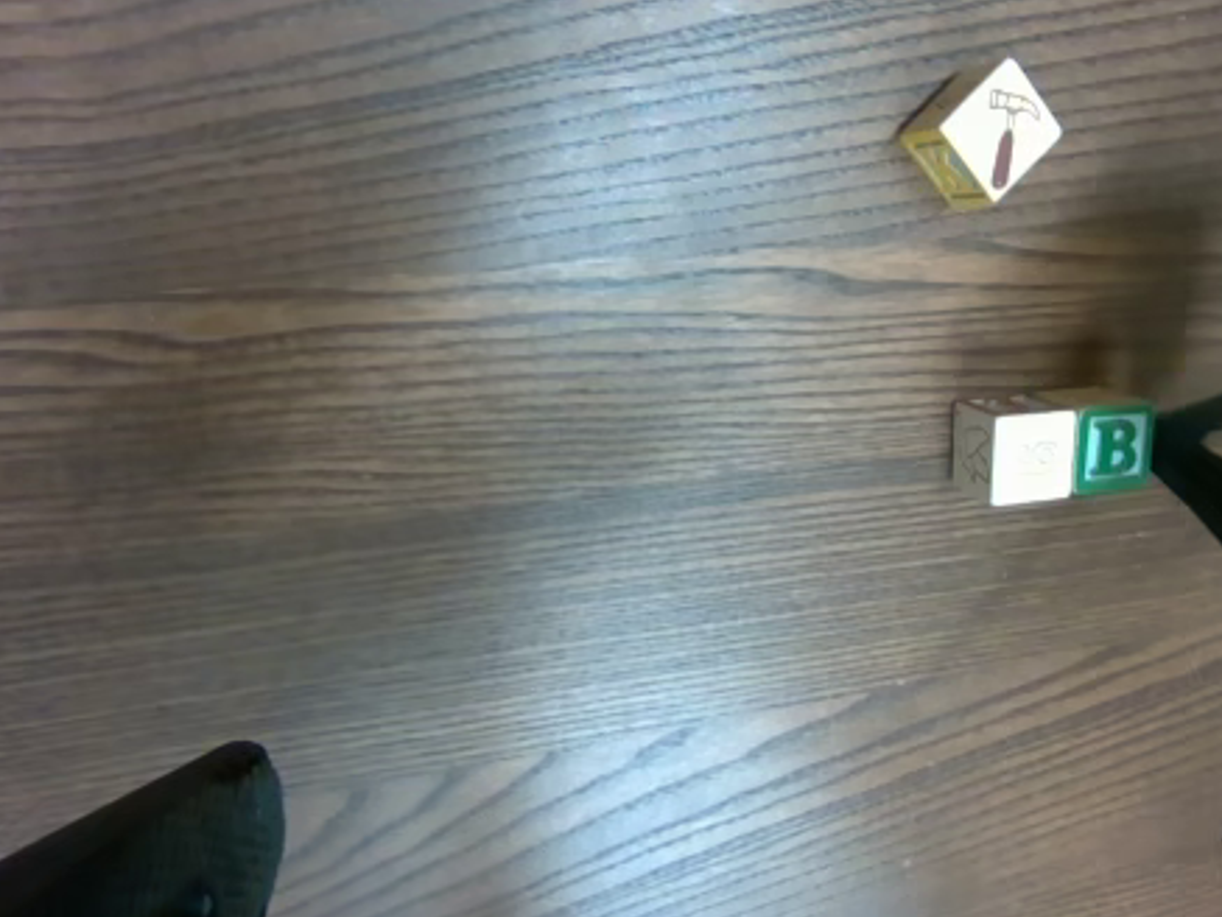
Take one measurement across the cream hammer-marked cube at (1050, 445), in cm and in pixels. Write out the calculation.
Physical size ≈ 6.7 cm
Edge pixels: (955, 456), (1152, 434)
Apparent size = √((1152 − 955)² + (456 − 434)²) = 198 px
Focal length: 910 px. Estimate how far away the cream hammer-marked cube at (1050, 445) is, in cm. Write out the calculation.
Depth = focal length × physical size / apparent size = 910 × 6.7 / 198 = 30.8 cm
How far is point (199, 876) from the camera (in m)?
0.080
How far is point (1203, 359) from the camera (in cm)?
34.3
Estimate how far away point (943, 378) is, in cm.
31.6
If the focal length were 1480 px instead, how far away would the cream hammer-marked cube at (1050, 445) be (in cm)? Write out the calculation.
Depth = focal length × physical size / apparent size = 1480 × 6.7 / 198 = 50.1 cm
